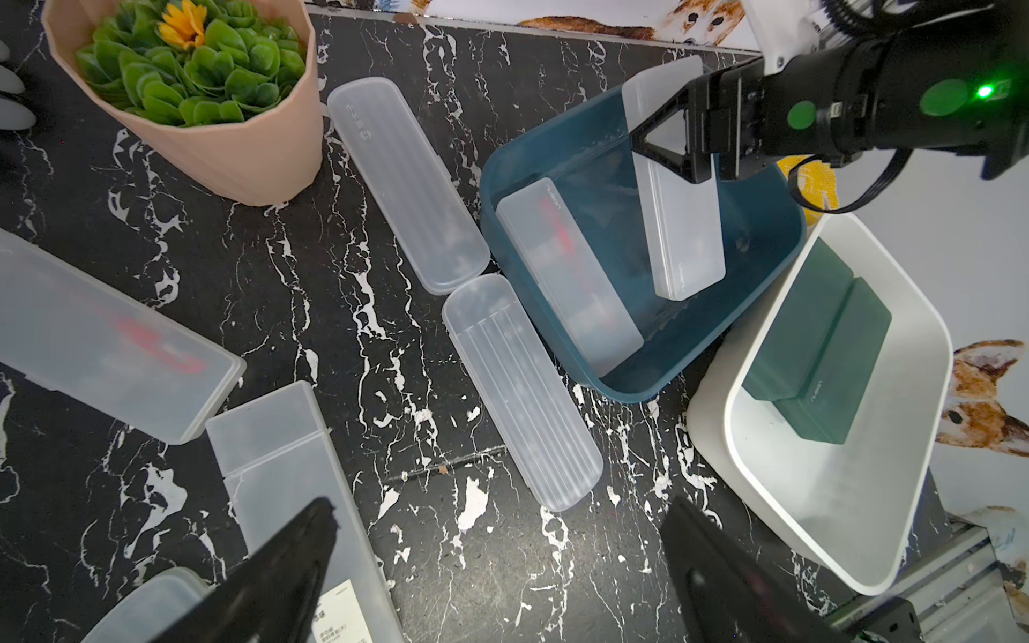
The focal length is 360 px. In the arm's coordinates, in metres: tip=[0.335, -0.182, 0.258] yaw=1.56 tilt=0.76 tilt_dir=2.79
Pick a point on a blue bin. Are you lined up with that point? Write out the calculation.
Blue bin: pixel (576, 150)
Going straight down, the gripper lands at: (420, 441)
Error right in the image ≈ 0.155 m
Error up in the image ≈ 0.287 m
Image right, in the arm's axes = (cos(yaw), sin(yaw)) = (cos(1.56), sin(1.56)) = (0.011, 1.000)
Image up, in the arm's axes = (-sin(yaw), cos(yaw)) = (-1.000, 0.011)
Move = error right × image right + error up × image up = 0.155 × (0.011, 1.000) + 0.287 × (-1.000, 0.011) = (-0.285, 0.158) m
Goal = tip + move = (0.335, -0.182) + (-0.285, 0.158) = (0.050, -0.024) m
Distance to move = √((-0.285)² + 0.158²) = 0.326 m
Lined up (within 0.02 m)? 0.326 ≥ 0.02, so no
